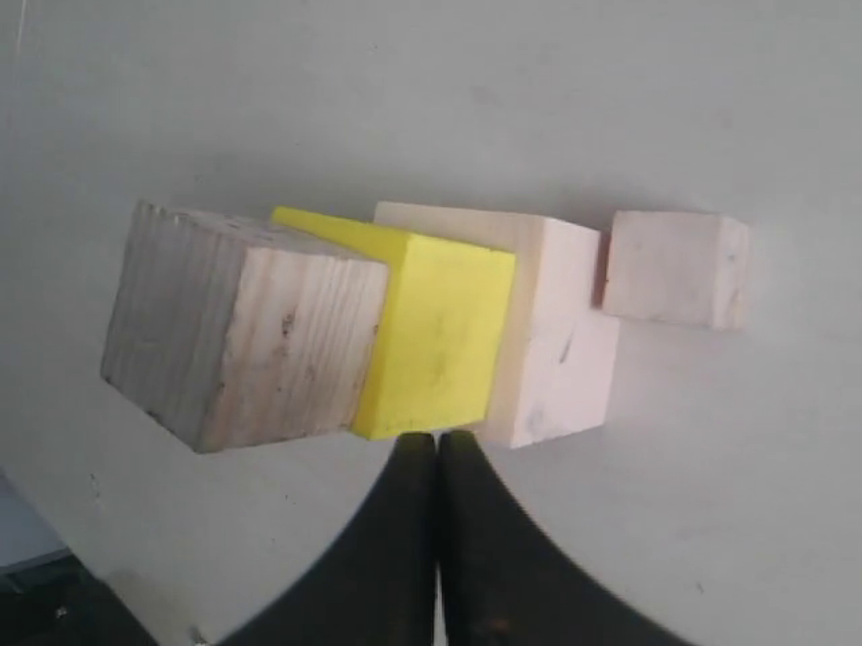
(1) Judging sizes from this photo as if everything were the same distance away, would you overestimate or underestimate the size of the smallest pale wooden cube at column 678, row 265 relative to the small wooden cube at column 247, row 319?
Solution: underestimate
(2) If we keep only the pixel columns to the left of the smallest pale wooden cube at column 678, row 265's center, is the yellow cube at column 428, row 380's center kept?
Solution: yes
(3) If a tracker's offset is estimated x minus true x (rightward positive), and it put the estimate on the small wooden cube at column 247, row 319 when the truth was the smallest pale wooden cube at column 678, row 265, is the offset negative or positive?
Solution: negative
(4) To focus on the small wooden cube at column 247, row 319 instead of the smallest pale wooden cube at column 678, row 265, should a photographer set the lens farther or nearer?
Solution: nearer
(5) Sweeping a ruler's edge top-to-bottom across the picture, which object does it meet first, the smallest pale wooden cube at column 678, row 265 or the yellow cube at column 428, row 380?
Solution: the smallest pale wooden cube
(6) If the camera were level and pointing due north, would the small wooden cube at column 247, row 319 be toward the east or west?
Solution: west
